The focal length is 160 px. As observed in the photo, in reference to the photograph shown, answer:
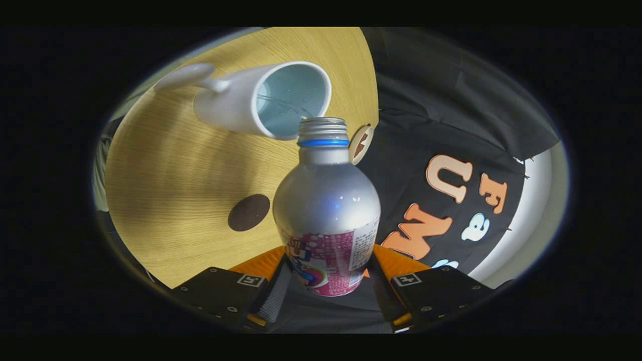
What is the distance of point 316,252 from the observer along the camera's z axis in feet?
0.286

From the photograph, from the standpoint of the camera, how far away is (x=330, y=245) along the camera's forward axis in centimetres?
8.4

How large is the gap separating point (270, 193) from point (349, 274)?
0.282 m

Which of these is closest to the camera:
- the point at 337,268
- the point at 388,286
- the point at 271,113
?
the point at 388,286

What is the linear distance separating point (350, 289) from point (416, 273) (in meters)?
0.075

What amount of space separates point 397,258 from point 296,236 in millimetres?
80

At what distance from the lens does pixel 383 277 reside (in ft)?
0.265

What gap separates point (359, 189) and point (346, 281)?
0.283 feet

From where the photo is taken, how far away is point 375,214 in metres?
0.091

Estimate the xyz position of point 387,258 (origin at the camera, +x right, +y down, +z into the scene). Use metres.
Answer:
(0.047, 0.066, 0.103)

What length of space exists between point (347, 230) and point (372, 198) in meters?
0.027

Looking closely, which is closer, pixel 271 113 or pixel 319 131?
pixel 319 131

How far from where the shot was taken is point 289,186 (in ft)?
0.294

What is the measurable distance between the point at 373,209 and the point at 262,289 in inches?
3.20

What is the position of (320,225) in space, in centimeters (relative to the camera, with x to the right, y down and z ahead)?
(-0.3, 2.5, 8.0)

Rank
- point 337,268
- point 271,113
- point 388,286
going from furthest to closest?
1. point 271,113
2. point 337,268
3. point 388,286

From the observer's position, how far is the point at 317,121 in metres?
0.084

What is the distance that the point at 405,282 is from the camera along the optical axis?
63mm

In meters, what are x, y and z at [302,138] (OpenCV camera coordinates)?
(-0.013, -0.029, 0.088)

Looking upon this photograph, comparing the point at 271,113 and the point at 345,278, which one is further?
the point at 271,113

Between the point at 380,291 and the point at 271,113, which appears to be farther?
the point at 271,113

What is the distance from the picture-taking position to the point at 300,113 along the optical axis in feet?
0.495

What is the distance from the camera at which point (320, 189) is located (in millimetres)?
82
